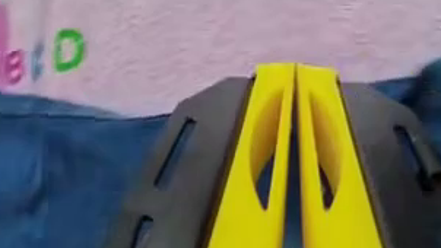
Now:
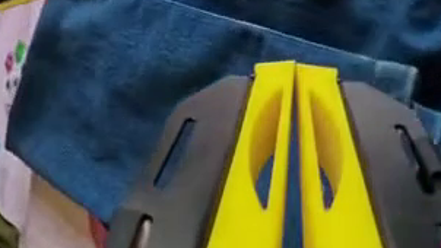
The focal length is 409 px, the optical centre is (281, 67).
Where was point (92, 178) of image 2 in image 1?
out of view
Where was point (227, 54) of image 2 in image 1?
hidden
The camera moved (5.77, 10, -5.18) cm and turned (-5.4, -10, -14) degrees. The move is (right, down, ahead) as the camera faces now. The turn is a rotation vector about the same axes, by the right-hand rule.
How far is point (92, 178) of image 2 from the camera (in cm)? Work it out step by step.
In image 1: out of view, so can't triangulate
Depth: about 36.9 cm
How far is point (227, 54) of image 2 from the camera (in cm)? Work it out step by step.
In image 1: hidden, so can't triangulate
Depth: about 31.2 cm
